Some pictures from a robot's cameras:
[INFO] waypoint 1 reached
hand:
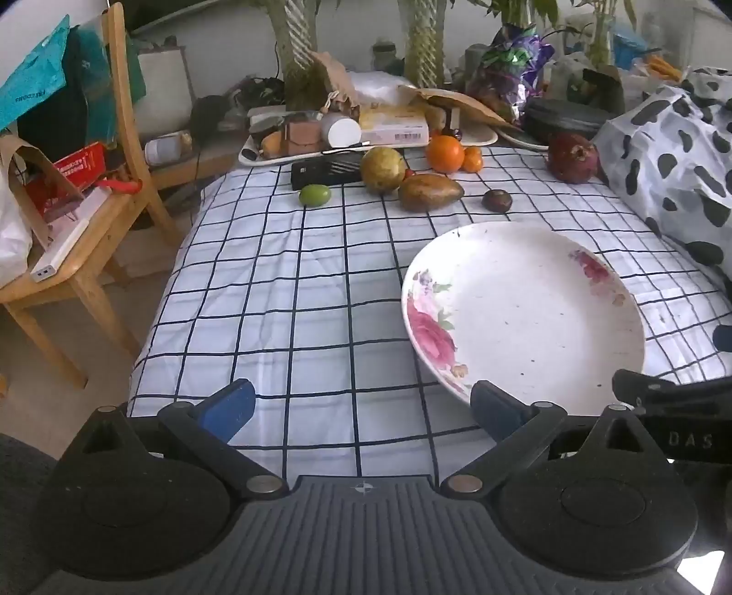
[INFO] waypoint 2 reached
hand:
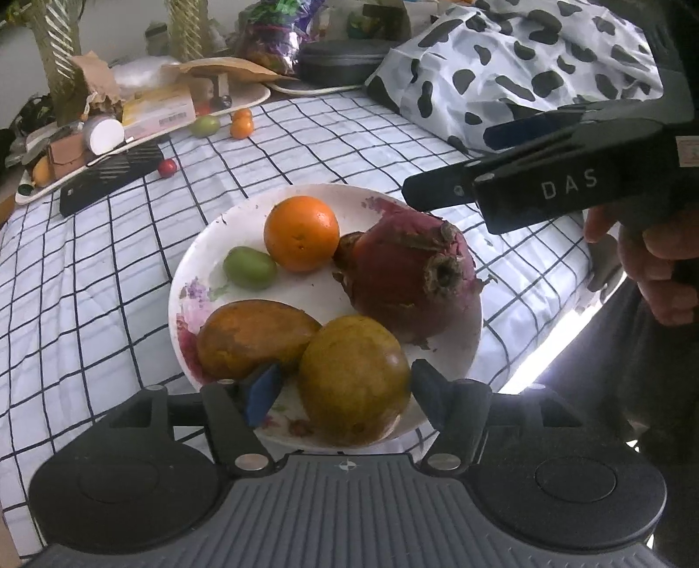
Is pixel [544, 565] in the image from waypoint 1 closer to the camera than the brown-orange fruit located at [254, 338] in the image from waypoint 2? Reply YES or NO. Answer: YES
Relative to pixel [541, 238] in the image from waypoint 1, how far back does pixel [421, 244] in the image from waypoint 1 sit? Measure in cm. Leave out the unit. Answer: 4.6
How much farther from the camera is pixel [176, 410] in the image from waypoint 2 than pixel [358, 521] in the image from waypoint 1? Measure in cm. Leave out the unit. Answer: 3.4
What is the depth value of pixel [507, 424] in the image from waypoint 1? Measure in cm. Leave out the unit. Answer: 9.9
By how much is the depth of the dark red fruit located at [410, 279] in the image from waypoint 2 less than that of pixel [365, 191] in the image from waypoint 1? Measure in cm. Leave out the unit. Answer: 24.9
